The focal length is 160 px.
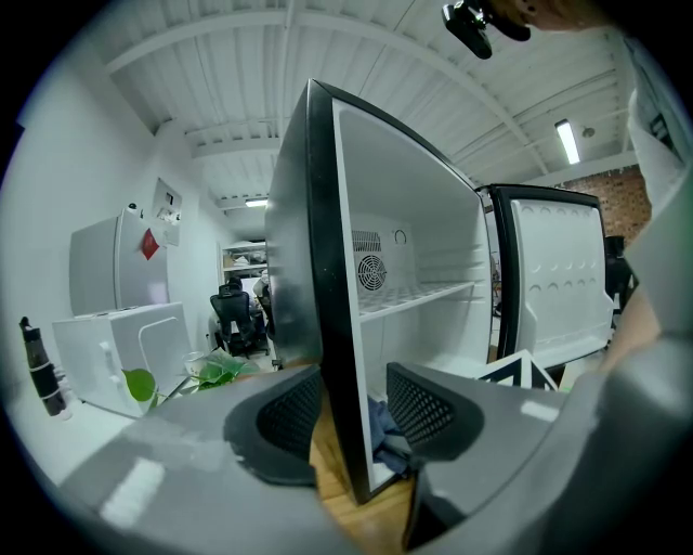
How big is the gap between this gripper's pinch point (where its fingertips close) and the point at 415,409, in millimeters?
51

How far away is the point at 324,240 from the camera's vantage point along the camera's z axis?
93 mm

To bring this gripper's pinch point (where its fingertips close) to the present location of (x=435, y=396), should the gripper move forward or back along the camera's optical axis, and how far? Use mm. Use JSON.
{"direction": "back", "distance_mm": 56}

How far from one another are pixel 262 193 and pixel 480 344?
12.894 ft

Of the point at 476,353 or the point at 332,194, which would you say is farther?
the point at 476,353

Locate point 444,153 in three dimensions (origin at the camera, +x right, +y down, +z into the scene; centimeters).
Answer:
(147.5, -209.1, 205.0)

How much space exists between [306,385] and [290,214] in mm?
117

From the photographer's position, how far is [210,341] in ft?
6.487

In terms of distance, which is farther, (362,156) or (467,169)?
(467,169)

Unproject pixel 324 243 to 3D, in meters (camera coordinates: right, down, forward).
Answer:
(-0.017, -0.022, 0.093)

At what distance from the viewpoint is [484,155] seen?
1895 mm

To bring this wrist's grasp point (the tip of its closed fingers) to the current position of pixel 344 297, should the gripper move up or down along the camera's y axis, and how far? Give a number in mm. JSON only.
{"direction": "up", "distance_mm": 44}

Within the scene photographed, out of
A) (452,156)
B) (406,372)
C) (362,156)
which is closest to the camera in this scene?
(406,372)

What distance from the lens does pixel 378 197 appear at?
0.294 metres

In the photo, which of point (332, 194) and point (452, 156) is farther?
point (452, 156)

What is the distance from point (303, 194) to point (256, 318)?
2695mm

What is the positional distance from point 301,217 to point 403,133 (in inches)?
6.37

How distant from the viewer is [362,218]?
37.3 centimetres

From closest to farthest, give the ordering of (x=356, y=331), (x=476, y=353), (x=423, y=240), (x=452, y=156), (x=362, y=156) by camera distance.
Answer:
(x=356, y=331), (x=362, y=156), (x=476, y=353), (x=423, y=240), (x=452, y=156)

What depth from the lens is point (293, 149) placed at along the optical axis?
0.356 feet

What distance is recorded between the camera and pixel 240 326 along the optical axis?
76.24 inches

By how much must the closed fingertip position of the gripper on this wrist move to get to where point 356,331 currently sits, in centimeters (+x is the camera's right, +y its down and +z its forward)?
(-0.6, -1.7, 0.7)

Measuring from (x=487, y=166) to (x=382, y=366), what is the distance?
3.833 meters

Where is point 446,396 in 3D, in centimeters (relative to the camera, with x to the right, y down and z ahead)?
(3.6, 4.5, 5.1)

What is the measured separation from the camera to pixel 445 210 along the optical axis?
363 millimetres

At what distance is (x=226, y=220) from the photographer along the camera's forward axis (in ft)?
10.028

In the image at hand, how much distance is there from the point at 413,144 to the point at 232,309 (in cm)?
243.7
